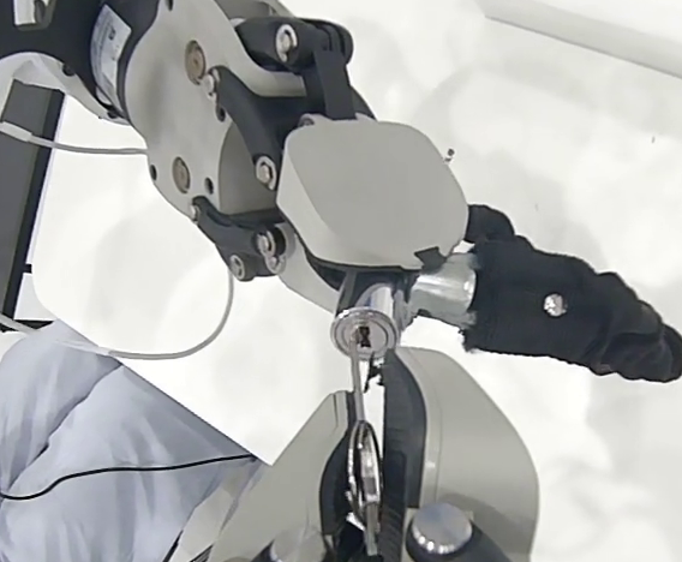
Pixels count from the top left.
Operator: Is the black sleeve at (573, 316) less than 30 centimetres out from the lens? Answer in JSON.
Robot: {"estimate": true}
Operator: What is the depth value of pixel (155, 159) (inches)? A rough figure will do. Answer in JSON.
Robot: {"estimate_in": 9}
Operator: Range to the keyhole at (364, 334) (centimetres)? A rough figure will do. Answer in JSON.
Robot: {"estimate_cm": 15}
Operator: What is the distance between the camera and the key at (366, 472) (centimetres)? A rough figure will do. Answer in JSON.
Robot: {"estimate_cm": 11}
